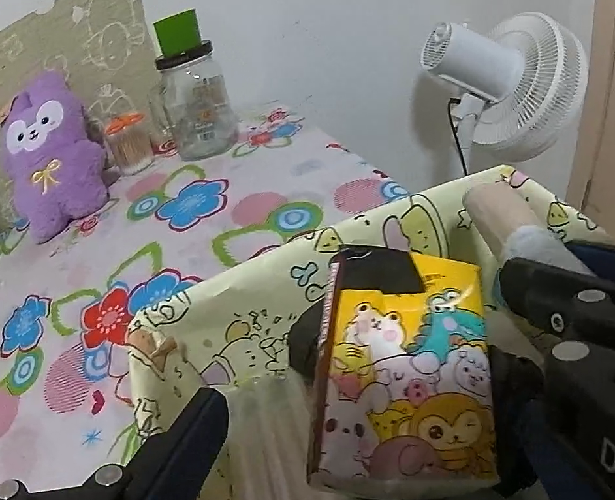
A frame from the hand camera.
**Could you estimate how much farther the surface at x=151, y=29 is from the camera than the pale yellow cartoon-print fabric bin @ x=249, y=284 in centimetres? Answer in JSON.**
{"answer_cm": 33.6}

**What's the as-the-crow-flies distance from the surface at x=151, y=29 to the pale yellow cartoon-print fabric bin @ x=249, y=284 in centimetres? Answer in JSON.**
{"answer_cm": 52.2}

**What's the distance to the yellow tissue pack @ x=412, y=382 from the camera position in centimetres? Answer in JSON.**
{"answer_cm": 9.8}

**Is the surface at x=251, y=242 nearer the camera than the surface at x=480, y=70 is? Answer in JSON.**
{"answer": true}

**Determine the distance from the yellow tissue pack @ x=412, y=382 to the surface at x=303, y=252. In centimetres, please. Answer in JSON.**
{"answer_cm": 7.9}

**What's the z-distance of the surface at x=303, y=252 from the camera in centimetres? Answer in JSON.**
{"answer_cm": 16.4}

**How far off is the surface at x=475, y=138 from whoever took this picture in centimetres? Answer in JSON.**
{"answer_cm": 65.1}

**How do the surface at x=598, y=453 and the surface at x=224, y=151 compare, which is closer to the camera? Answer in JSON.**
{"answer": "surface at x=598, y=453"}

